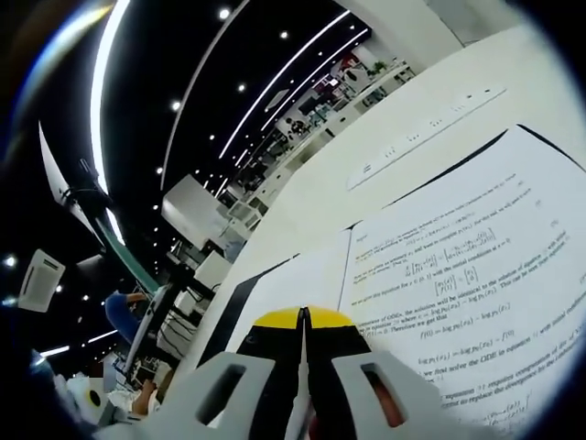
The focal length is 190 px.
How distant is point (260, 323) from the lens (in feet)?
0.28

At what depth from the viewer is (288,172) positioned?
2.45 meters

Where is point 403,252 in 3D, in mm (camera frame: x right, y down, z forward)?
(76, 21, 128)

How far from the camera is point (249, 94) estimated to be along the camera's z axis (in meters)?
3.90

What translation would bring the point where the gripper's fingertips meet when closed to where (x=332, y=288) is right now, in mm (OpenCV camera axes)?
(25, -5, 40)

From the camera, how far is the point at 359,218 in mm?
217

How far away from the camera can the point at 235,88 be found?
333.2cm

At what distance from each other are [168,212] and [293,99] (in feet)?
15.53

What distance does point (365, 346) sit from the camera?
0.07 metres

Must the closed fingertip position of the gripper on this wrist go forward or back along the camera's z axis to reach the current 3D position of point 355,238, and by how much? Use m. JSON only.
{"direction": "forward", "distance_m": 0.067}

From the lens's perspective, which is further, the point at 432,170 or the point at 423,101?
the point at 423,101

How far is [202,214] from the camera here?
408.9 centimetres

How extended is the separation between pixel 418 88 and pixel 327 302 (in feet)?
2.10

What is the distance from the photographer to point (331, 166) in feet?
1.65

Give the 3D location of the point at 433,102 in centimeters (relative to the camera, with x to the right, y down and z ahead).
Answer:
(26.8, -24.5, 26.1)

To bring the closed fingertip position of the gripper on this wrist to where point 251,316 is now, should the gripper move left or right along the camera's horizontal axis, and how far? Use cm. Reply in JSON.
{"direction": "left", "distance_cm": 7.4}

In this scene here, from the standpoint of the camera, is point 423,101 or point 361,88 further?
point 361,88

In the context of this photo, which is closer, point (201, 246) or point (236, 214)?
point (236, 214)

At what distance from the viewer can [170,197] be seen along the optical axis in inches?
152.14

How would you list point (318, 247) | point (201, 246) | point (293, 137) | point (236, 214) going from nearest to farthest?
point (318, 247) < point (236, 214) < point (201, 246) < point (293, 137)

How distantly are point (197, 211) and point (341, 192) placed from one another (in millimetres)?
4483

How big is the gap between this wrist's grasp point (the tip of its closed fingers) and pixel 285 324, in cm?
4.2

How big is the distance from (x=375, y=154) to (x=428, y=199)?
21.2 cm

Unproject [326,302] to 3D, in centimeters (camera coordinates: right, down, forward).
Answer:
(2.3, 6.8, 15.8)

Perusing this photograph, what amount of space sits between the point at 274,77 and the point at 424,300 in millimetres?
5359

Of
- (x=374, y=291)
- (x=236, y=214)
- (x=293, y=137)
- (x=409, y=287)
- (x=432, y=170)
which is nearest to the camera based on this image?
(x=409, y=287)

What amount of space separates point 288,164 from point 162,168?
2.87 metres
